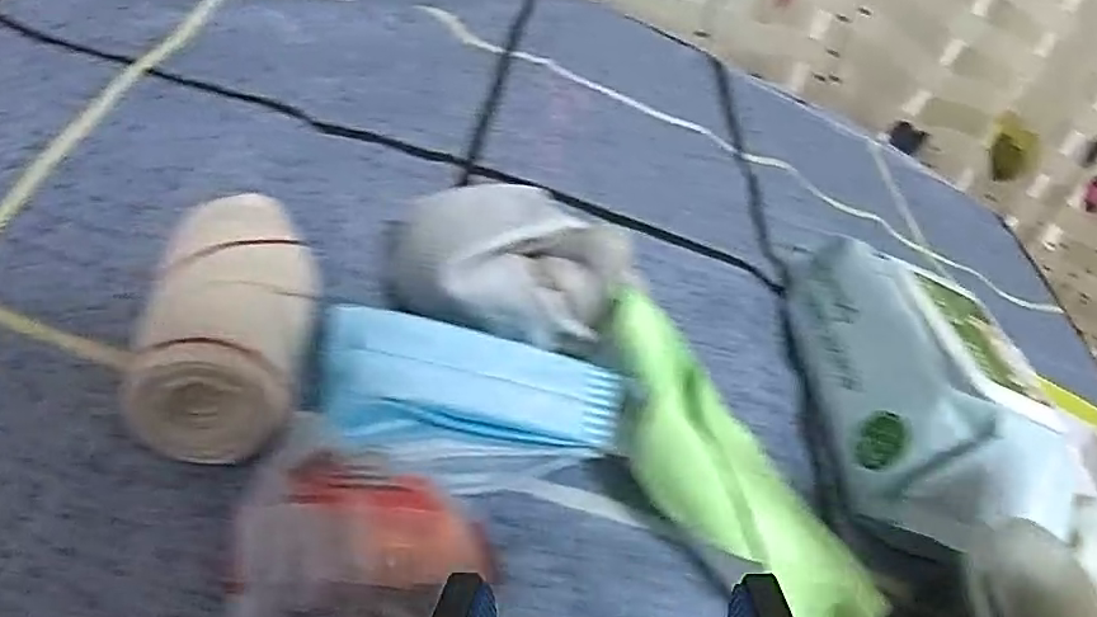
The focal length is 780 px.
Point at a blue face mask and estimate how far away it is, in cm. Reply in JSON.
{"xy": [471, 409], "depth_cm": 20.9}
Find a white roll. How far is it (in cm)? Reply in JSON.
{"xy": [211, 386], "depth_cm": 17.4}
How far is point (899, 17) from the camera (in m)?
0.645
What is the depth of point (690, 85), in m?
0.533
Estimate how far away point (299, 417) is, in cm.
19.6
